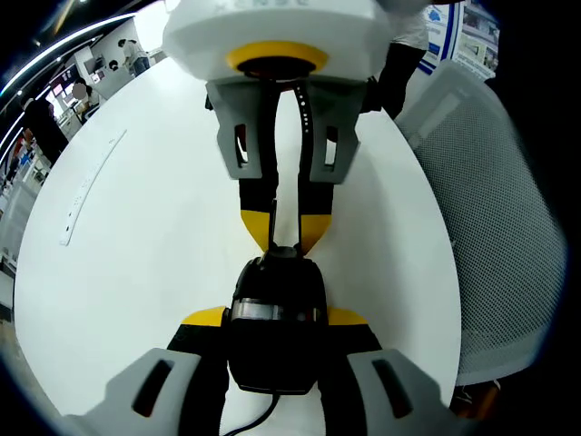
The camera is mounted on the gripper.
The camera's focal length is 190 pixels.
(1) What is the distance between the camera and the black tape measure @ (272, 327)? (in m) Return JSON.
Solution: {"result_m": 0.068}
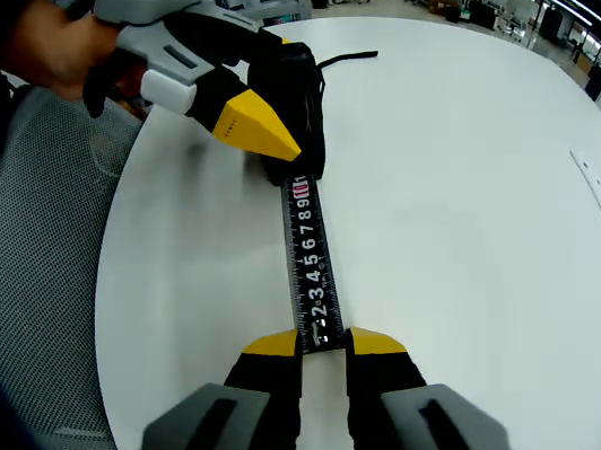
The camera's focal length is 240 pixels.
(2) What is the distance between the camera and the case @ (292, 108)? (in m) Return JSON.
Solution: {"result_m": 0.127}
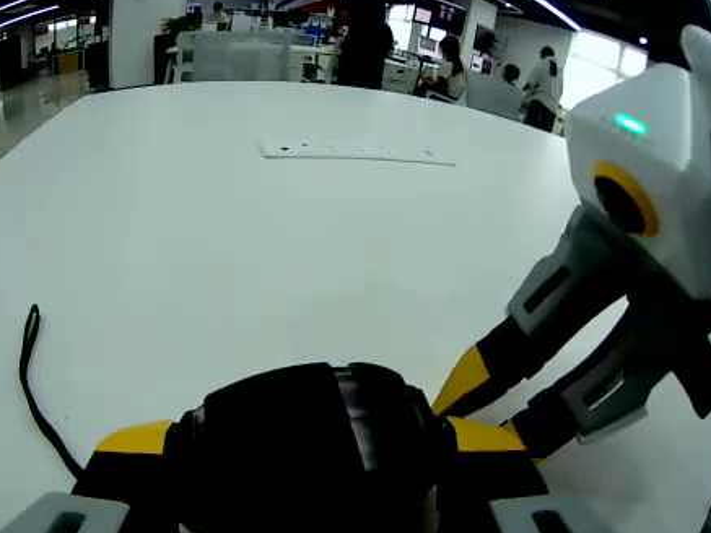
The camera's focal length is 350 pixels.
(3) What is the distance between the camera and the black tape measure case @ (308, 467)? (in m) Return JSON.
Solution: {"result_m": 0.068}
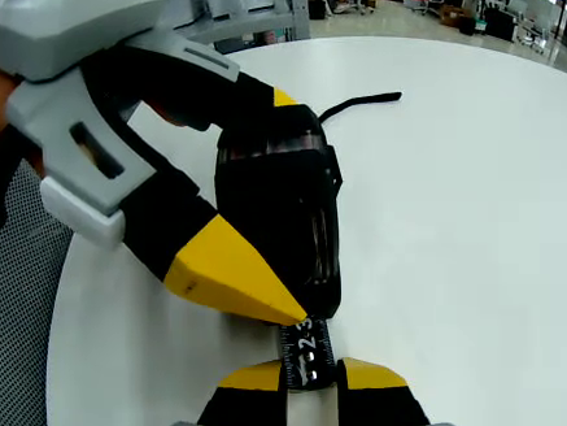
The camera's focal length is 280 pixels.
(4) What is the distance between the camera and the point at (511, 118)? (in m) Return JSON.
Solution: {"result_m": 0.219}
